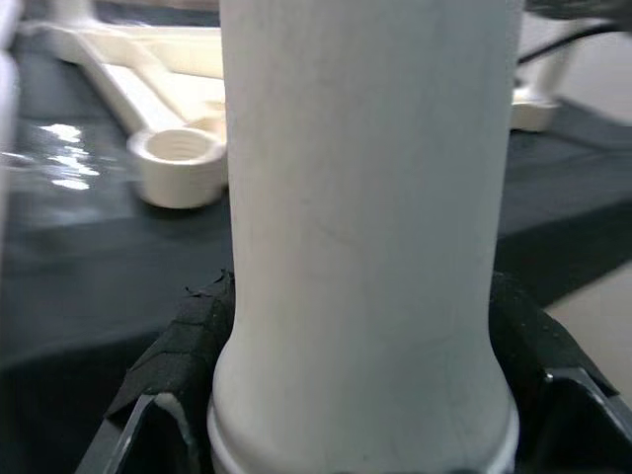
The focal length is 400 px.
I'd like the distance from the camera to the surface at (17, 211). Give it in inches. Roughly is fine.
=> approx. 10 inches
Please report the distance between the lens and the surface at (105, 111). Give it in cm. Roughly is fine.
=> approx. 38 centimetres
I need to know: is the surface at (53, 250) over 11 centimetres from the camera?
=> yes
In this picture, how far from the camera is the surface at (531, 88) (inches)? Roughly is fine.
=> approx. 19 inches
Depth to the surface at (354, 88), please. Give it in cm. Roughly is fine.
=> approx. 5 centimetres
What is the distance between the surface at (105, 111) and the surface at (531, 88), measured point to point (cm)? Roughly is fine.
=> approx. 48 centimetres
